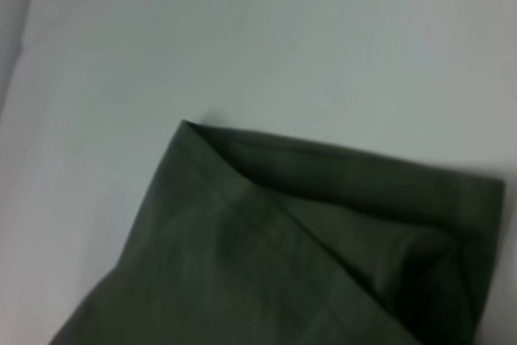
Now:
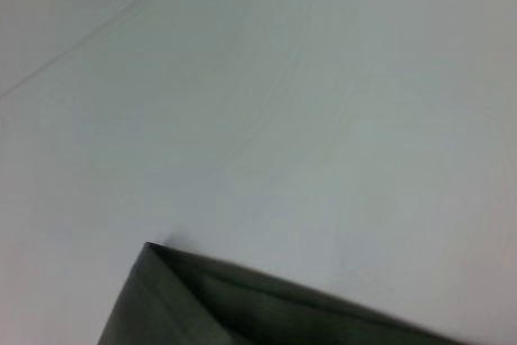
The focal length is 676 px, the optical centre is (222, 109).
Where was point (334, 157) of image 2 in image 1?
[340, 33]
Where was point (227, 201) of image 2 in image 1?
[252, 82]
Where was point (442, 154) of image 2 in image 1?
[427, 17]
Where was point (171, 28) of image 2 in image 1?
out of view
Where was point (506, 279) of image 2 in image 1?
[469, 109]
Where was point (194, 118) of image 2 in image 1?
[225, 17]
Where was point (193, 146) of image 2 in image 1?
[224, 40]
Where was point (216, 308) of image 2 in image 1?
[240, 166]
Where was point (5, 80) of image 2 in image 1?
[60, 6]
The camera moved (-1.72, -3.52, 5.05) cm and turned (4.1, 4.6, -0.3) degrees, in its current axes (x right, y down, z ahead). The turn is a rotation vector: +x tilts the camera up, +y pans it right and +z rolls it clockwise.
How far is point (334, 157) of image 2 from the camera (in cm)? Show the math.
Same point in image 1: (340, 33)
Lens distortion: small
Without the rotation = (340, 33) rotated by (-4.1, -4.6, 0.3) degrees = (284, 83)
Parallax in y = 83 - 157 = -74 px
Pixels from centre = 83 - 109 = -26 px
Depth = (focal length × move down - pixels from centre × move ahead) / parallax = (676 × (-3.52) - (-26) × 5.05) / (-74) = (-2379.52 - (-131.3)) / (-74) = -2248.22 / (-74) = 30.4 cm
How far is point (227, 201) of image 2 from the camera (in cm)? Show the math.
Same point in image 1: (252, 82)
Lens distortion: small
Without the rotation = (252, 82) rotated by (-4.1, -4.6, 0.3) degrees = (198, 130)
Parallax in y = 130 - 201 = -71 px
Pixels from centre = 130 - 109 = 21 px
Depth = (focal length × move down - pixels from centre × move ahead) / parallax = (676 × (-3.52) - 21 × 5.05) / (-71) = (-2379.52 - 106.05) / (-71) = -2485.57 / (-71) = 35.0 cm
